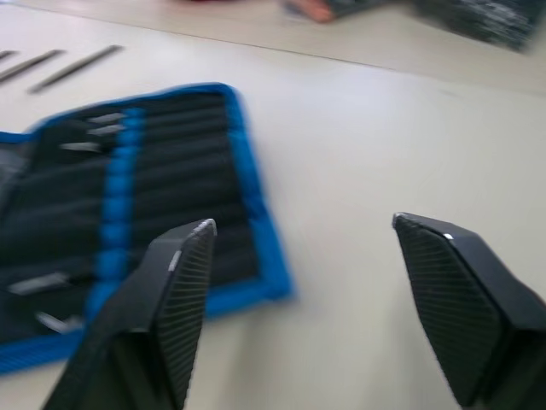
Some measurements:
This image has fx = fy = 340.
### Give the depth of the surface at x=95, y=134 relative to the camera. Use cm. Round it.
roughly 22 centimetres

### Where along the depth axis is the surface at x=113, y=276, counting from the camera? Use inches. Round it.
roughly 6 inches

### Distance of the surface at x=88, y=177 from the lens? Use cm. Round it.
roughly 19 centimetres

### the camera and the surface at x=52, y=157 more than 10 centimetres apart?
yep

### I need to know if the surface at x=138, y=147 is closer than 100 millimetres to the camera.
nope

